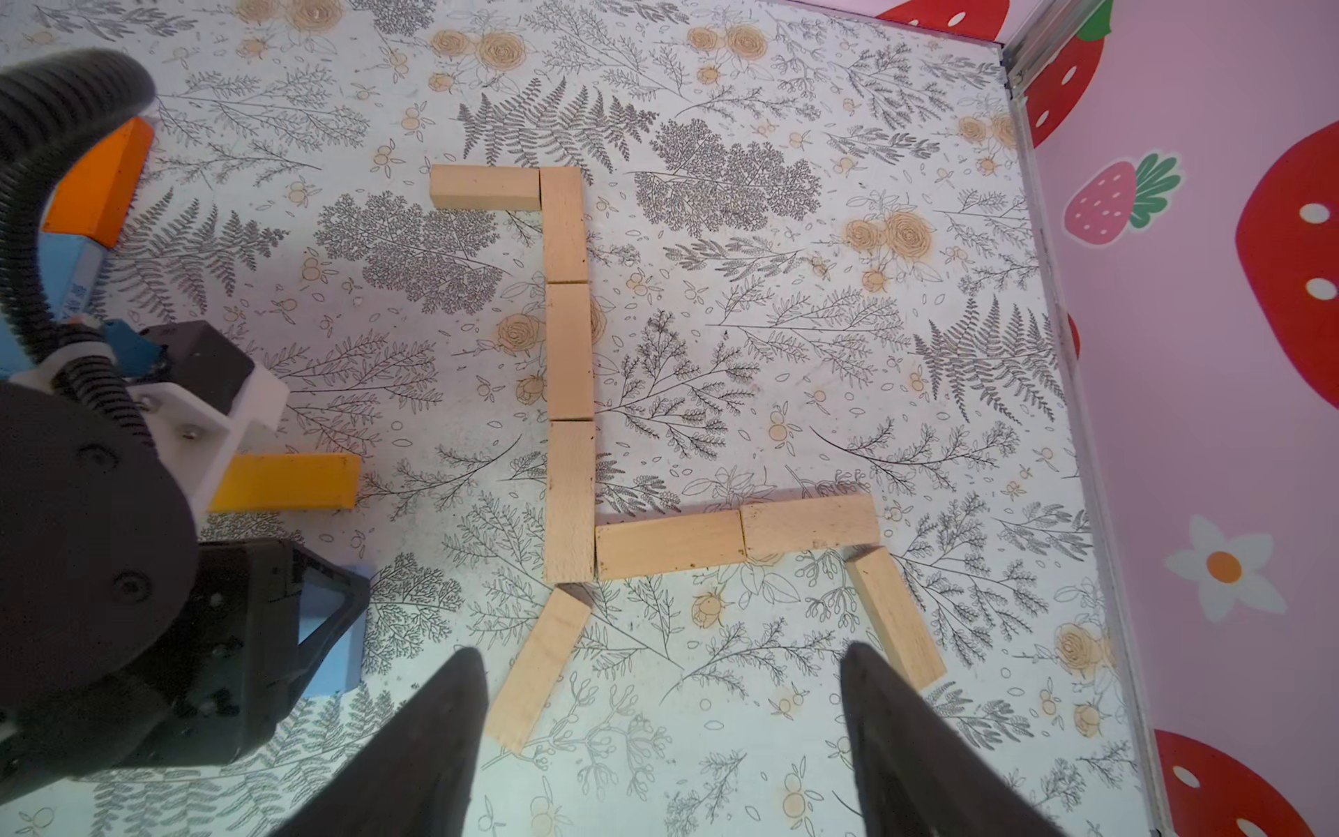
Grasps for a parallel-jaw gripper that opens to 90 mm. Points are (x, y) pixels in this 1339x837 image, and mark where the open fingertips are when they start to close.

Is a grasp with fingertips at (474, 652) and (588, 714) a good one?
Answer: Yes

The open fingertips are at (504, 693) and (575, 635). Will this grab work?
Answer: No

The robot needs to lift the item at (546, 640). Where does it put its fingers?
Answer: [[505, 642], [575, 685]]

